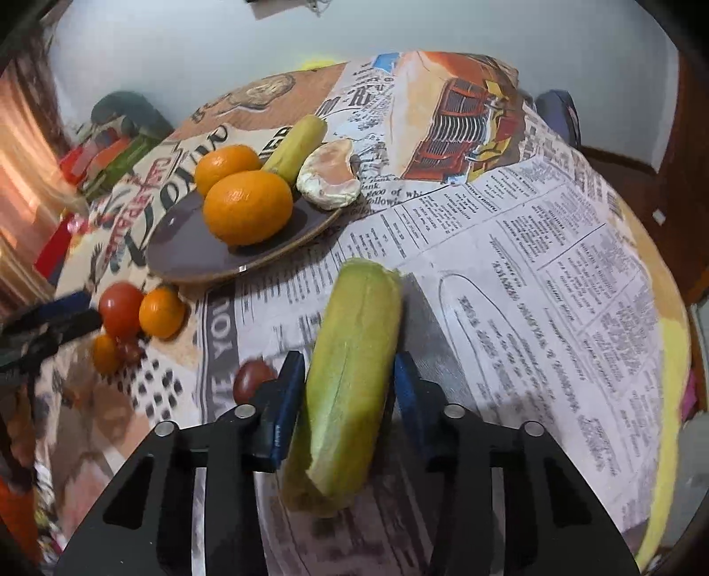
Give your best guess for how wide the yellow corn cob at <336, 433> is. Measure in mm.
30 millimetres
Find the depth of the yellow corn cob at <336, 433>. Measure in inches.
3.4 inches
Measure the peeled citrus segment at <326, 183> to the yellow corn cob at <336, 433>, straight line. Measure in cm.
15.9 centimetres
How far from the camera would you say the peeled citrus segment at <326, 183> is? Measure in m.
0.182 metres
